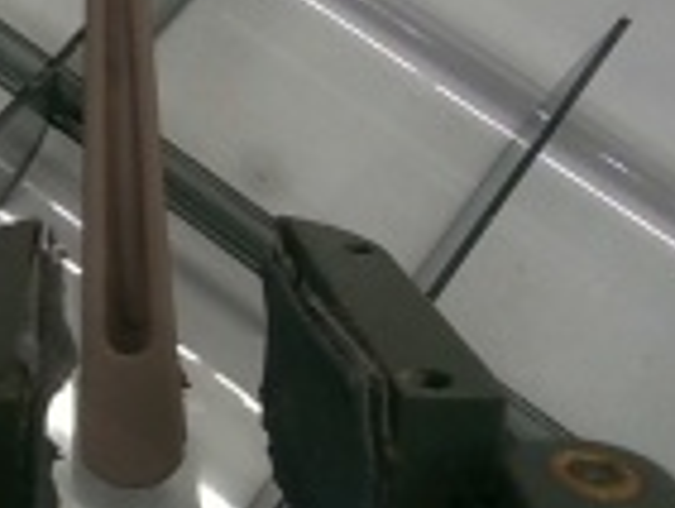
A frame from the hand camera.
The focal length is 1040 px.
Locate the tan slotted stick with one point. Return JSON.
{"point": [122, 198]}
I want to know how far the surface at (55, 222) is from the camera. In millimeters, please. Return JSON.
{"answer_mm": 156}
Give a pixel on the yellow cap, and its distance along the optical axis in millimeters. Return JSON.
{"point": null, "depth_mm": null}
